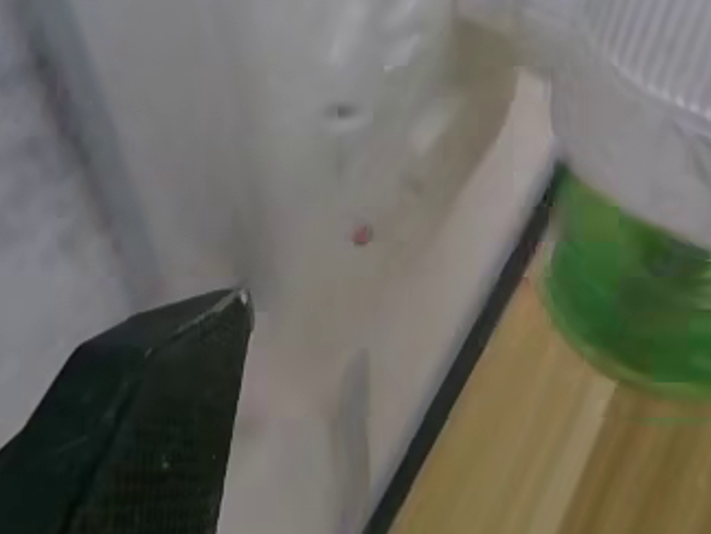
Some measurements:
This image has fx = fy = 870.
<question>Guess how far the point at 20,295 is from the lens. (Unit: centimeters) Use a full sentence.</question>
<answer>The camera's distance to the point at 20,295 comes out to 9.8 centimeters.</answer>
<question>How far is the point at 510,455 from me, looking through this camera, in centimeters? Use a full sentence.</question>
<answer>The point at 510,455 appears at a camera distance of 32.7 centimeters.</answer>
<question>Work out how far the point at 73,372 is from the point at 512,460. (Unit: centimeters) Use a full sentence.</question>
<answer>The straight-line distance between the point at 73,372 and the point at 512,460 is 27.0 centimeters.</answer>
